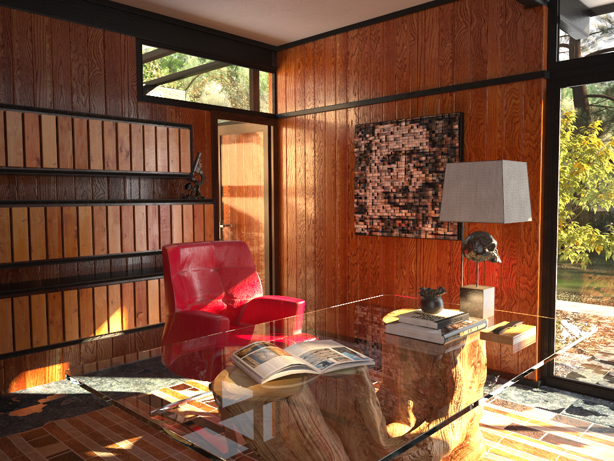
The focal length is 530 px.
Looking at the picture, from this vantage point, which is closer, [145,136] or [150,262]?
[145,136]

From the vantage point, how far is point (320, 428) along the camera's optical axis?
1.33 metres

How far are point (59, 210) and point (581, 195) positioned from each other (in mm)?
3147

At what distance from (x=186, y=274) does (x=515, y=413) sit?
78.6 inches

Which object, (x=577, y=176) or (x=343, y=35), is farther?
(x=343, y=35)

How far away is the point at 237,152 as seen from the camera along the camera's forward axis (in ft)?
16.8

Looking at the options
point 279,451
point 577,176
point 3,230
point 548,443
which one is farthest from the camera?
point 577,176

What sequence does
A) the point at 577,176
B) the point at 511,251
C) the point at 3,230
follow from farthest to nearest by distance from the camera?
the point at 511,251 > the point at 577,176 > the point at 3,230

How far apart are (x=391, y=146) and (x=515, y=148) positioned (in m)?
0.92

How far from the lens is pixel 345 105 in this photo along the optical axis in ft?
14.1

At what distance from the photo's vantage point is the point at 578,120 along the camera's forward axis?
3.20m

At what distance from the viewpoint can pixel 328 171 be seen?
449 centimetres

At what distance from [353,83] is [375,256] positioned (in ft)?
4.57

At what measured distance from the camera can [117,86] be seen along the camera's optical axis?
12.4 feet

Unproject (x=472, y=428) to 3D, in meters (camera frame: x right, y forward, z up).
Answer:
(0.74, 2.37, -0.88)

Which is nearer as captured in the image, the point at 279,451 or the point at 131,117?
the point at 279,451

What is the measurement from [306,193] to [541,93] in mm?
2084

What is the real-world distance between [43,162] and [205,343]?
1756 mm

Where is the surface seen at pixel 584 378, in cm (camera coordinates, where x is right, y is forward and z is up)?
(170, 325, -90)

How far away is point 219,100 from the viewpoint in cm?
444

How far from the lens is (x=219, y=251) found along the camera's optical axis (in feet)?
10.3

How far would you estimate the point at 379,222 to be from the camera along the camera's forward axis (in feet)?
13.4

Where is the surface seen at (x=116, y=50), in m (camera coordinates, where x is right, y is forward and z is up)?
(-1.35, 3.75, 1.27)
